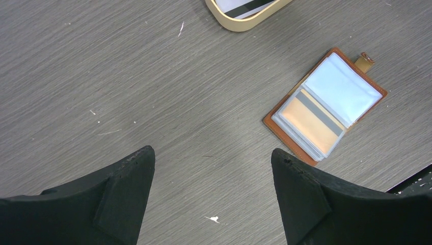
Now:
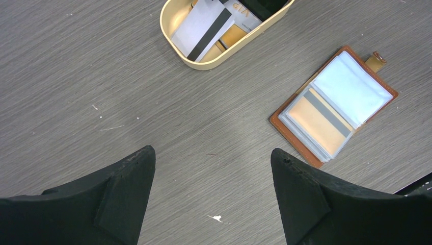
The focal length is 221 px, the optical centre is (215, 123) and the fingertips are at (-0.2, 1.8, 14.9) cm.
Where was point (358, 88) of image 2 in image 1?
[348, 87]
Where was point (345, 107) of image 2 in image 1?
[336, 107]
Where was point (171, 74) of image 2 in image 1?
[167, 79]
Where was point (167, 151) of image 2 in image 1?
[164, 154]
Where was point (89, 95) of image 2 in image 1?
[87, 101]
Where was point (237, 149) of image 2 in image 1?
[232, 151]
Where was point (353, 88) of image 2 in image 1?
[343, 88]
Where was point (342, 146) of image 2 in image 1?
[335, 145]
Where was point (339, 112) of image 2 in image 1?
[331, 111]
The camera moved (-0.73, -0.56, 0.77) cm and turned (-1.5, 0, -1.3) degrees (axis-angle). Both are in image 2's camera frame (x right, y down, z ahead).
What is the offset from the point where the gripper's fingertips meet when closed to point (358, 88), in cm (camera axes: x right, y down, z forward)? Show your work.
Same point in image 1: (348, 87)
Lens distortion: small
Without the rotation = (348, 87) rotated by (1.5, 0, 1.3) degrees = (349, 84)
Disparity in x = 349 - 358 = -9 px, too small to triangulate
Depth ≈ 31.1 cm
Right of the camera ≈ 20.3 cm
Down from the camera ≈ -5.1 cm
Offset = (right, down, depth) - fingertips = (20.3, -5.1, 31.1) - (-0.2, 1.8, 14.9) = (20.5, -6.9, 16.2) cm
Between the fingers? no
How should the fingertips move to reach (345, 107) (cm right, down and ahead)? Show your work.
Same point in image 1: (336, 107)
Lens distortion: small
Without the rotation = (336, 107) rotated by (1.5, 0, 1.3) degrees = (337, 104)
Disparity in x = 337 - 345 = -8 px, too small to triangulate
Depth ≈ 31.1 cm
Right of the camera ≈ 18.5 cm
Down from the camera ≈ -2.3 cm
Offset = (right, down, depth) - fingertips = (18.5, -2.3, 31.1) - (-0.2, 1.8, 14.9) = (18.7, -4.1, 16.2) cm
Between the fingers? no
